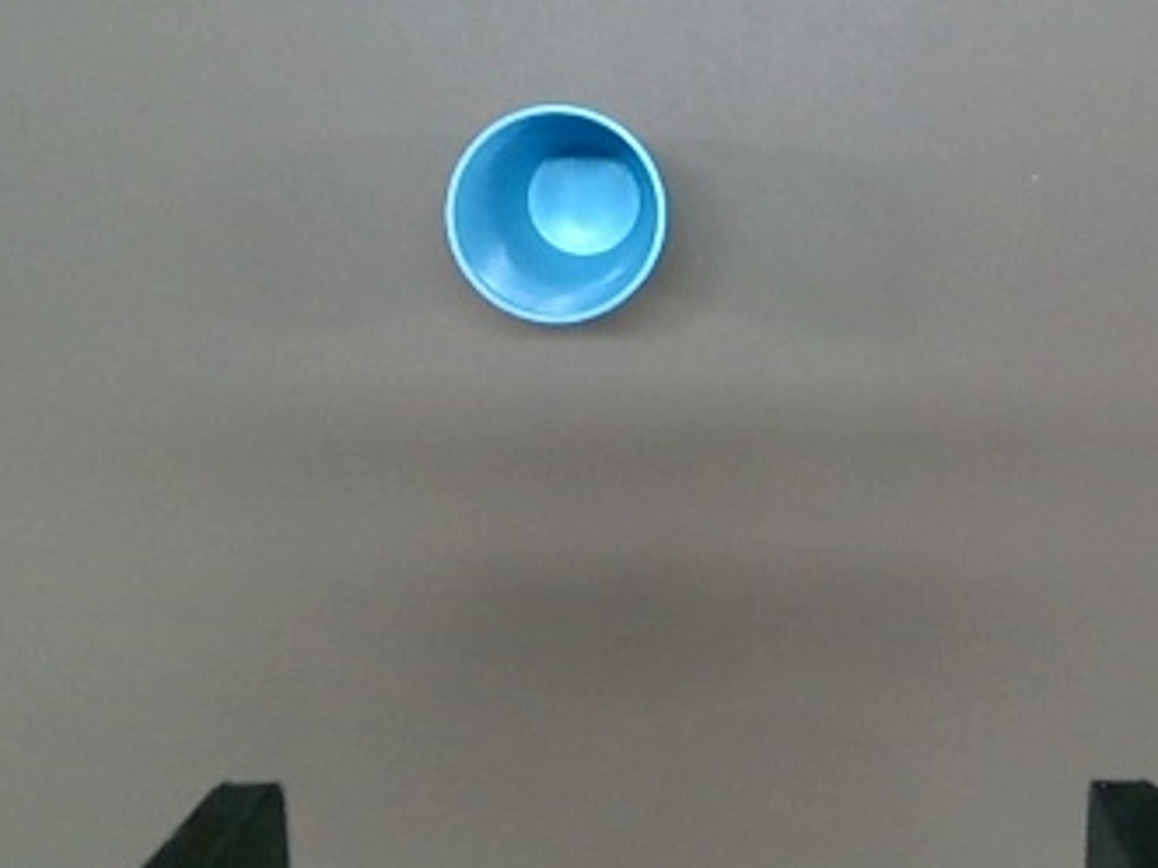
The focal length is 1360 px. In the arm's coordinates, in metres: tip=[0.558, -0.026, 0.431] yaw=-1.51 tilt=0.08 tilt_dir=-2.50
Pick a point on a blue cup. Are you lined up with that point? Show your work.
Blue cup: pixel (551, 194)
Going straight down, the gripper lands at: (712, 288)
Error right in the picture ~ -0.069 m
Error up in the picture ~ 0.044 m
Picture right, in the arm's axes = (cos(yaw), sin(yaw)) = (cos(-1.51), sin(-1.51)) = (0.061, -0.998)
Picture up, in the arm's axes = (-sin(yaw), cos(yaw)) = (0.998, 0.061)
Move = error right * picture right + error up * picture up = -0.069 * (0.061, -0.998) + 0.044 * (0.998, 0.061) = (0.040, 0.072) m
Goal = tip + move = (0.558, -0.026) + (0.040, 0.072) = (0.598, 0.046) m
Length of the move = sqrt(0.040**2 + 0.072**2) = 0.082 m
Lined up (within 0.02 m)? 0.082 >= 0.02, so no
